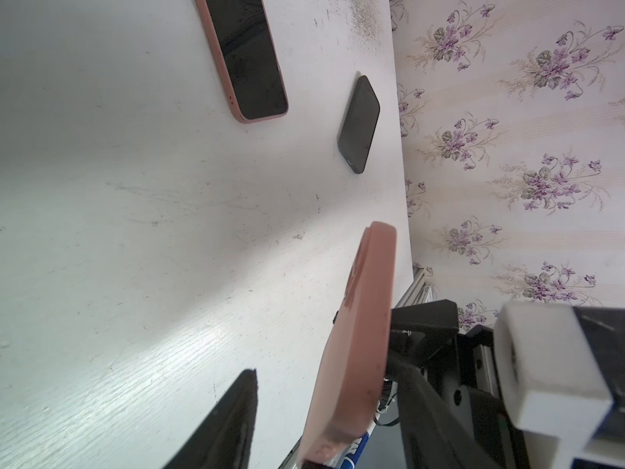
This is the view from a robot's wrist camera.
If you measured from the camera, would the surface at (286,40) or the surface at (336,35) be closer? The surface at (286,40) is nearer the lens.
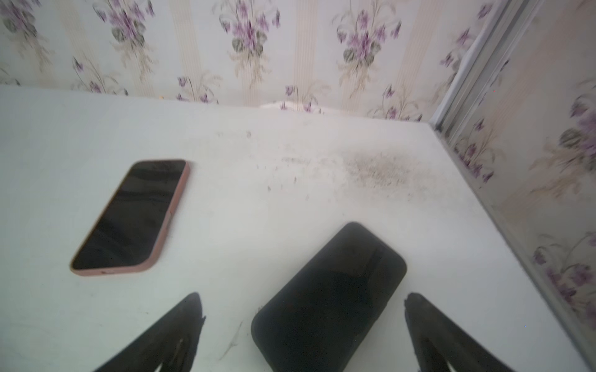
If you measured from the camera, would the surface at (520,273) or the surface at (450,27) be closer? The surface at (520,273) is nearer the lens.
